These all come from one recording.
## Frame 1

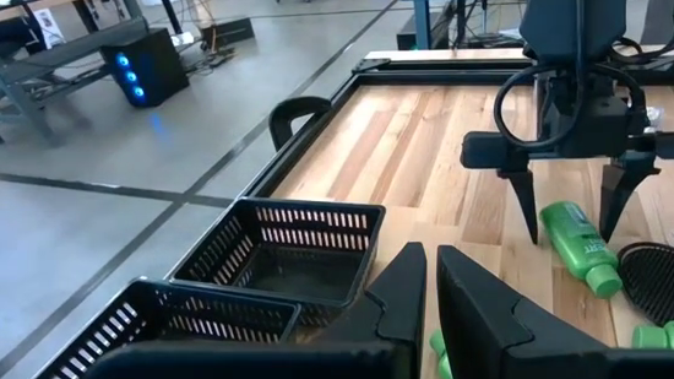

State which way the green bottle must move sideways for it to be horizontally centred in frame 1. Left
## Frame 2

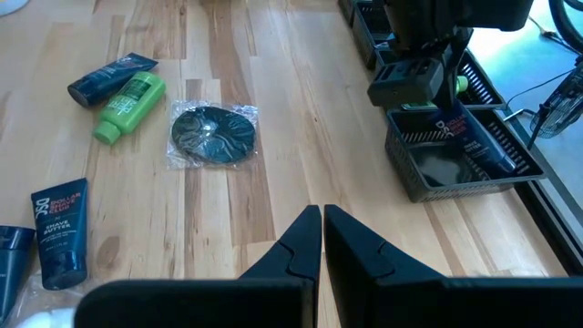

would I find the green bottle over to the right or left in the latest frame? Left
